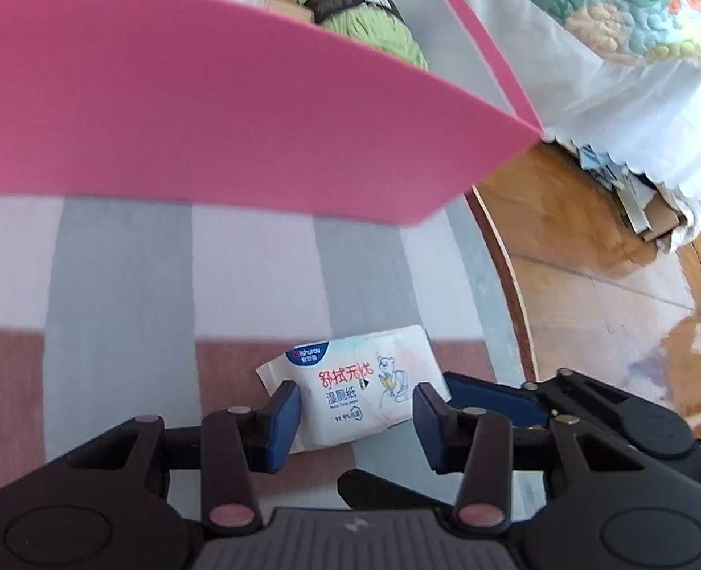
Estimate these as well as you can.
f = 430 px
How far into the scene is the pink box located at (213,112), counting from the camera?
around 141 mm
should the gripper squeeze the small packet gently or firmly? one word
Gently
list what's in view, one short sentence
A white wipes packet between black gripper jaws, a pink box with a green yarn-like ball in it, a cloth-covered table, a wooden floor and some white fabric with a colorful quilted piece.
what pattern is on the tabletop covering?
grey, white and reddish-brown checks
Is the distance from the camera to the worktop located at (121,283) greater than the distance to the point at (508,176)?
no
